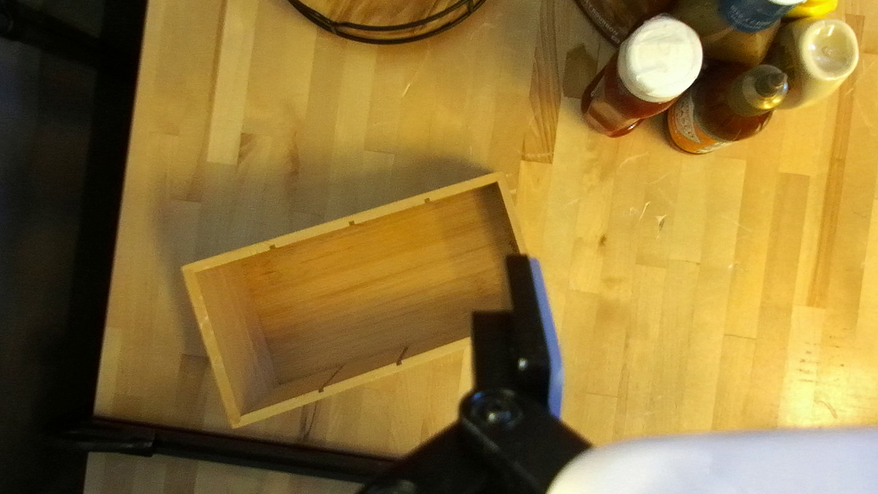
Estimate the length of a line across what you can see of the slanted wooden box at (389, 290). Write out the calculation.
Real span ≈ 26.9 cm
Edges: (205, 348), (521, 249)
Span in pixels = √((521 − 205)² + (348 − 249)²) = 331 px
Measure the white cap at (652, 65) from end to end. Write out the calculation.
Real span ≈ 5.8 cm
Edges: (627, 88), (693, 31)
Span in pixels = √((693 − 627)² + (88 − 31)²) = 87 px
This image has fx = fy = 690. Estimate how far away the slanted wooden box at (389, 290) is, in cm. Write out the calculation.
Distance from the camera = focal length × real span / span in pixels = 690 × 26.9 / 331 = 56.1 cm
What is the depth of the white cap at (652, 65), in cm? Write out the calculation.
Distance from the camera = focal length × real span / span in pixels = 690 × 5.8 / 87 = 46.0 cm
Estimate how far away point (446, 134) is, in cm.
61.9
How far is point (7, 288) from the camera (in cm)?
70.6
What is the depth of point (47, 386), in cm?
78.4
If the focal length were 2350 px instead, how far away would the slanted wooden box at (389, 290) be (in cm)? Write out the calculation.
Distance from the camera = focal length × real span / span in pixels = 2350 × 26.9 / 331 = 191.0 cm
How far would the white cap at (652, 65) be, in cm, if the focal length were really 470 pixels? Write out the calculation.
Distance from the camera = focal length × real span / span in pixels = 470 × 5.8 / 87 = 31.3 cm
